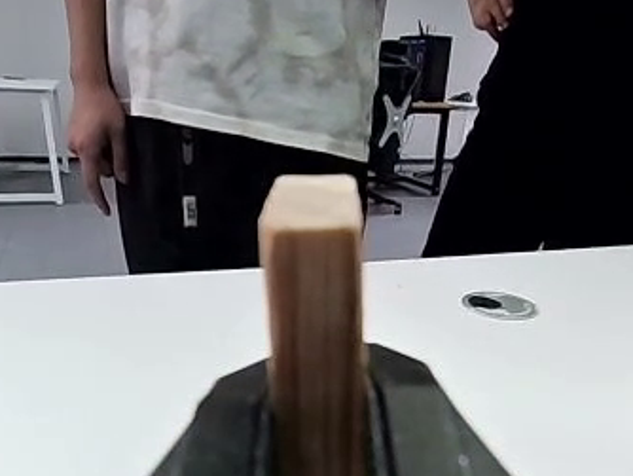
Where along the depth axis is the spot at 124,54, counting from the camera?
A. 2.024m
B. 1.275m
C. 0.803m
C
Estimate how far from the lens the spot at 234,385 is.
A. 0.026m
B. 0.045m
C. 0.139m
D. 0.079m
D
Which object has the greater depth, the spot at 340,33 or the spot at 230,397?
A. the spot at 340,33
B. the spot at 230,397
A
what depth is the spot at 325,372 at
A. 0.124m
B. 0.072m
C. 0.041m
B
